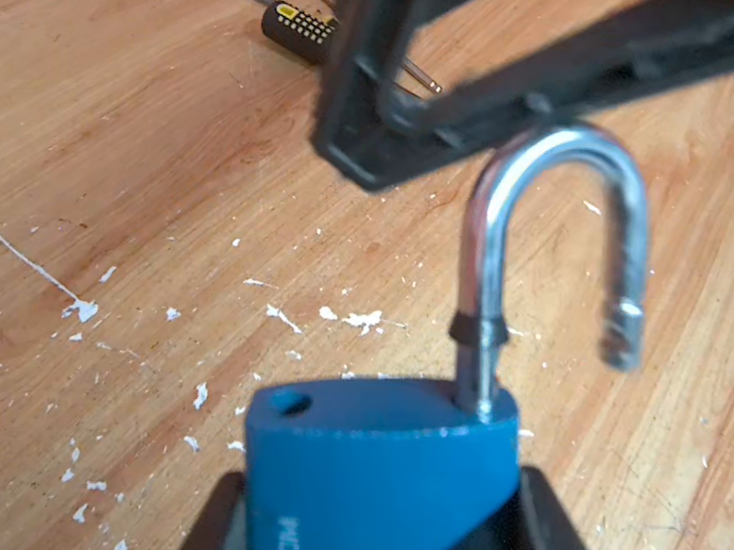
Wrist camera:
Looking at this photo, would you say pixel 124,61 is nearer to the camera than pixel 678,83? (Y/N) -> N
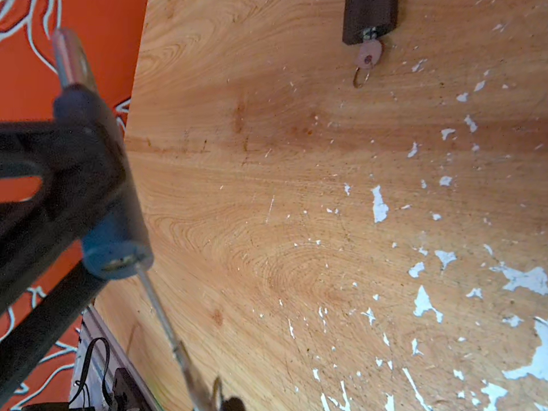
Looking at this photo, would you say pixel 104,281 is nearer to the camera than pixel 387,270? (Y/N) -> Y
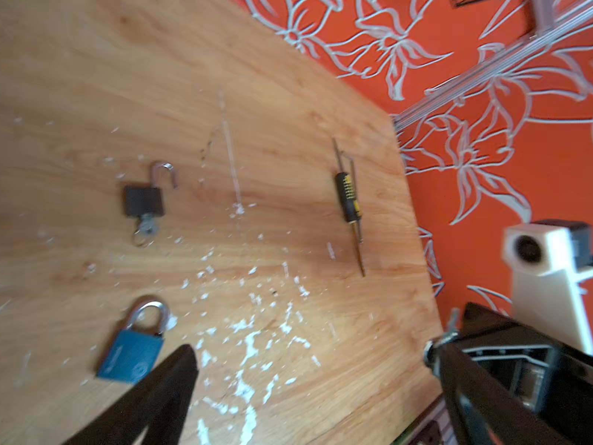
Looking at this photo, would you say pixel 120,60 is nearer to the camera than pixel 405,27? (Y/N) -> Y
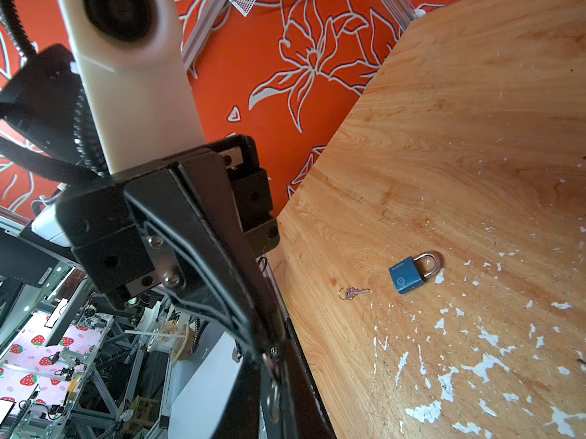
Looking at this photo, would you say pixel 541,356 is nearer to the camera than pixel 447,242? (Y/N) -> Y
